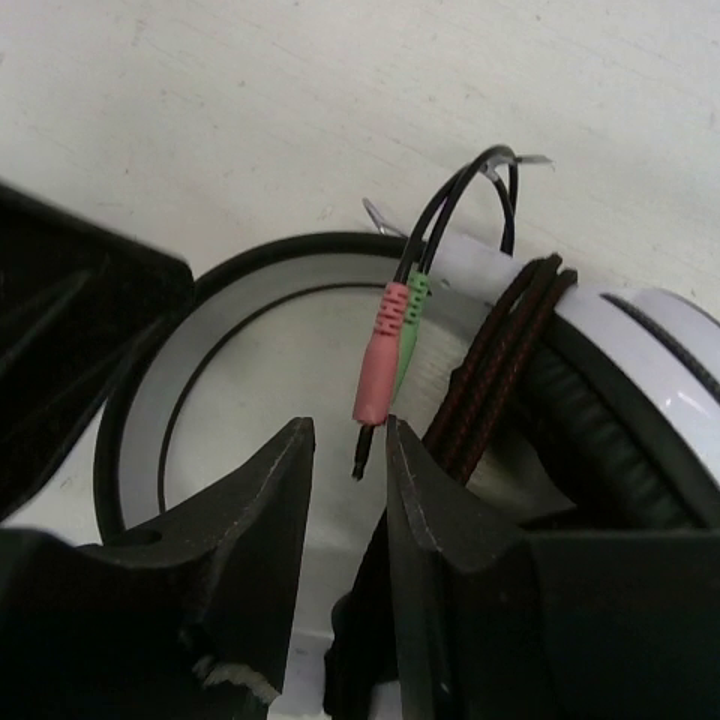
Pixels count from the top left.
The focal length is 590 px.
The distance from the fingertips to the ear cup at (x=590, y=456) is 58mm.
